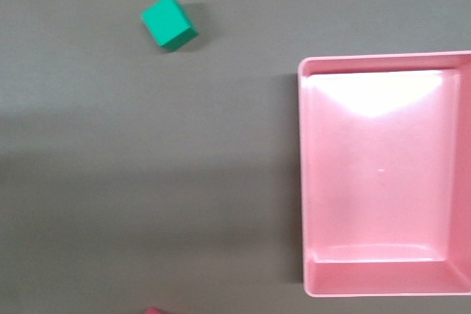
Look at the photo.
> If you covered the half of the photo that does show the pink bin at pixel (398, 127), which half would stay visible, left or right? Answer in JSON.
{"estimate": "left"}
> A crop window starts centred on the image; to move it farther from the pink bin at pixel (398, 127), should it slide right or left? Answer in JSON.
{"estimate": "left"}
